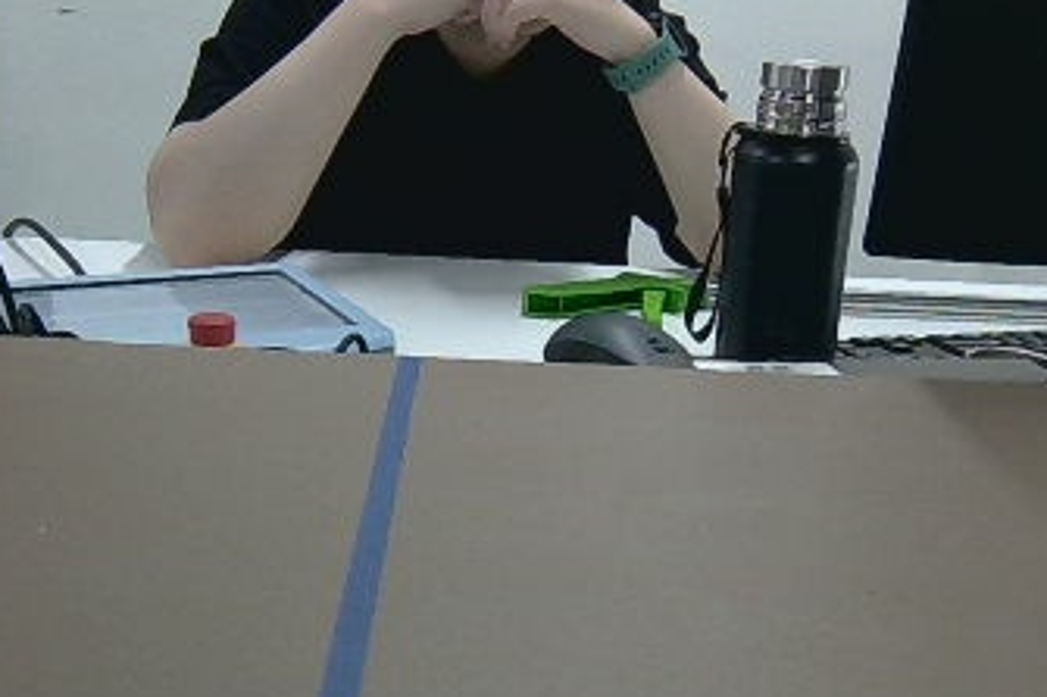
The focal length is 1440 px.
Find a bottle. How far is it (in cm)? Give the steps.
Position in the image: (795, 164)
Endpoints: (729, 206), (851, 216)
Apparent size = sqrt((851 - 729)^2 + (216 - 206)^2) = 122 px
Real size ≈ 6.7 cm
Distance = focal length * real size / apparent size = 1440 * 6.7 / 122 = 79.1 cm
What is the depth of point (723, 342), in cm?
84.1
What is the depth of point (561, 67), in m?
1.269
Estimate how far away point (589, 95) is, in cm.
128.3
